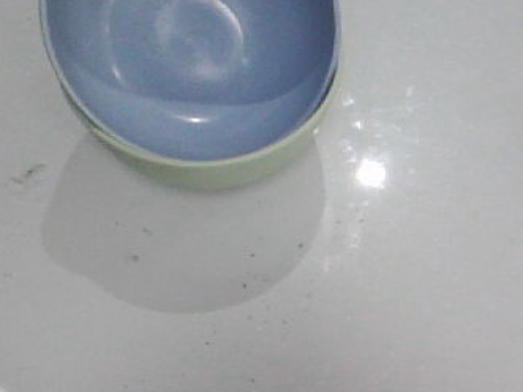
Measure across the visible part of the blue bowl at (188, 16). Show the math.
Real span ≈ 13.3 cm
Edge pixels: (45, 33), (337, 33)
Span in the image = 337 − 45 = 292 px
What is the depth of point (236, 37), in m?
0.418
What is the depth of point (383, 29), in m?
0.462
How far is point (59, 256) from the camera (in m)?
0.386
